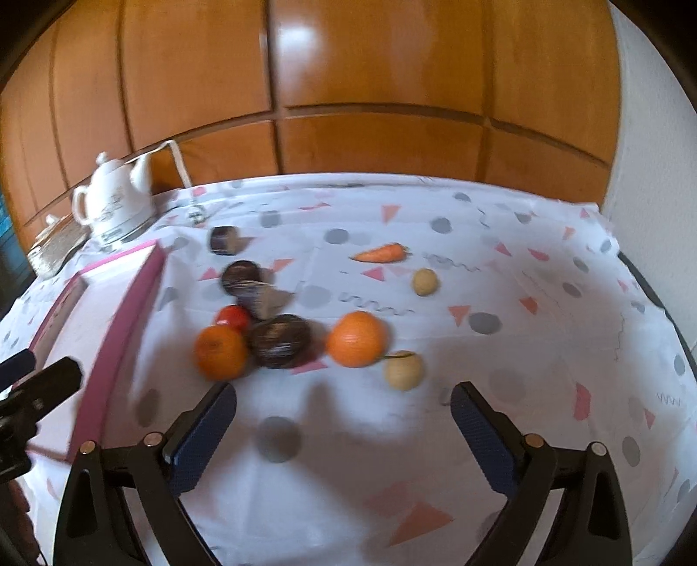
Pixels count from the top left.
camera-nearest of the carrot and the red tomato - the red tomato
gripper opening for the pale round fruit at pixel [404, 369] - 1.1 inches
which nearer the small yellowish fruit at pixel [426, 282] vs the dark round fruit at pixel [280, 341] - the dark round fruit
